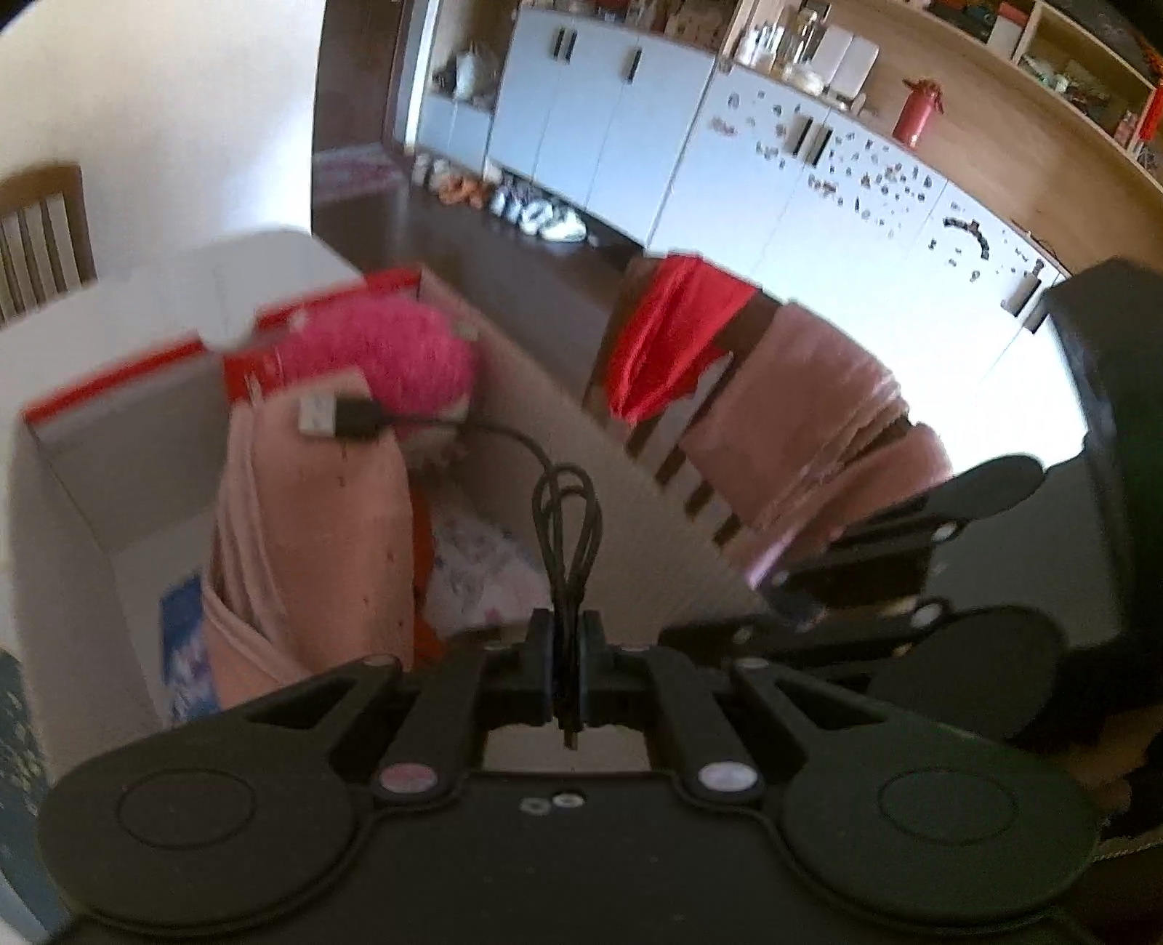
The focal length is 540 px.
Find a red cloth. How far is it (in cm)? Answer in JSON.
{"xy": [664, 349], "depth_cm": 55.7}
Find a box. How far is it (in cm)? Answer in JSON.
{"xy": [115, 461], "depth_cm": 18.6}
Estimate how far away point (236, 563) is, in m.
0.15
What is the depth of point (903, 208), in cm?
120.7
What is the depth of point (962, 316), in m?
1.23
